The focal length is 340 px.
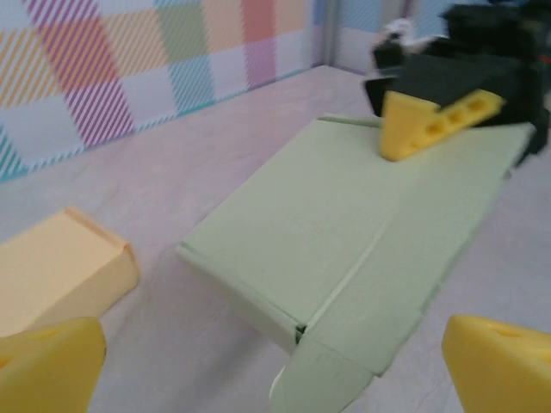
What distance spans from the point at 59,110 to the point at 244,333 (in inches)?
17.36

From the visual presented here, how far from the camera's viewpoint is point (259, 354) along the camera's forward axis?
26.5cm

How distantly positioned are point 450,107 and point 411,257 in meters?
0.09

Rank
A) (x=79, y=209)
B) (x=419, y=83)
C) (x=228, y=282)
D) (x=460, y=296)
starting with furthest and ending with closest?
(x=79, y=209), (x=460, y=296), (x=419, y=83), (x=228, y=282)

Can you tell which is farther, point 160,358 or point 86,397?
point 160,358

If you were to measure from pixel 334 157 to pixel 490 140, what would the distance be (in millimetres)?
86

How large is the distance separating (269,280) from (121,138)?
0.49m

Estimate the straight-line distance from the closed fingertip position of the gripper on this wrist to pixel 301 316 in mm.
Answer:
53

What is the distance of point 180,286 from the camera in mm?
317

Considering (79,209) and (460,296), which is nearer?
(460,296)

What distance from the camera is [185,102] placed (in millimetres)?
640

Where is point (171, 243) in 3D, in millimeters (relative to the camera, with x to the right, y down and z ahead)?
(-106, 38, 361)

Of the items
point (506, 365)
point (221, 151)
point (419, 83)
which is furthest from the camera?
point (221, 151)

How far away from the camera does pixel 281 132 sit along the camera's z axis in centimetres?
54.7

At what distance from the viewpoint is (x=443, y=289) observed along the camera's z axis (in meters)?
0.31

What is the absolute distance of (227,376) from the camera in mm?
253

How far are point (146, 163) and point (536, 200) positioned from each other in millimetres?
509

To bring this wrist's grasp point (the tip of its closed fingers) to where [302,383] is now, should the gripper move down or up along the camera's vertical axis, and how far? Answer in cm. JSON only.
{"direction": "down", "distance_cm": 2.9}

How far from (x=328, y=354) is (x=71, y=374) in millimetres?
85

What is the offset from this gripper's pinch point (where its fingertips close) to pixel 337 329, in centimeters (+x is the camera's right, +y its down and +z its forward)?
(2.5, 1.3, 4.0)

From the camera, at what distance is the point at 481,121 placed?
19.9 cm

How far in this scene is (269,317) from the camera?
0.491ft

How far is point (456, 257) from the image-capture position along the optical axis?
138 mm

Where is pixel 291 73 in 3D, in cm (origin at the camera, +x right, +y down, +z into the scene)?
(4.9, -31.9, 80.2)

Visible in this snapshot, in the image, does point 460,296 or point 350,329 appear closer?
point 350,329

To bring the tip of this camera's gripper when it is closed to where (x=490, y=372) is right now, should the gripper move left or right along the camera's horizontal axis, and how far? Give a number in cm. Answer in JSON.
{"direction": "right", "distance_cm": 4.9}

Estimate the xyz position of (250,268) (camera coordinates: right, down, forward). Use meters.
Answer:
(-0.010, 0.031, 0.173)
